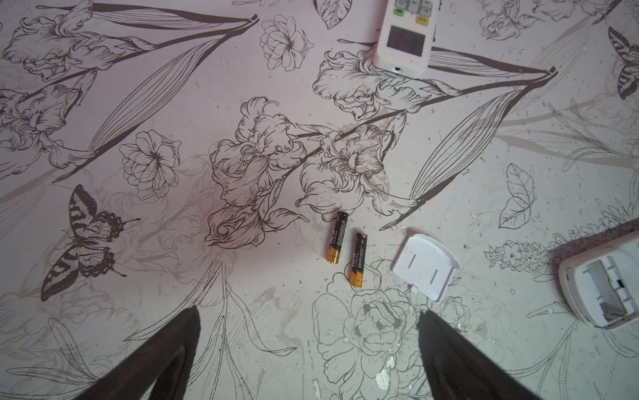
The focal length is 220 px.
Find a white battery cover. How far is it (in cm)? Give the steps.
Pixel: (425, 265)
Edges: (400, 250), (449, 280)
Span in the image = √((449 − 400)² + (280 − 250)²) = 57 px
Physical span ≈ 5.1 cm
Distance from the camera = focal length × physical span / span in the image = 220 × 5.1 / 57 = 19.7 cm
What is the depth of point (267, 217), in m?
0.21
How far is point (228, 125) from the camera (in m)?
0.22
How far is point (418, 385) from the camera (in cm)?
18.8
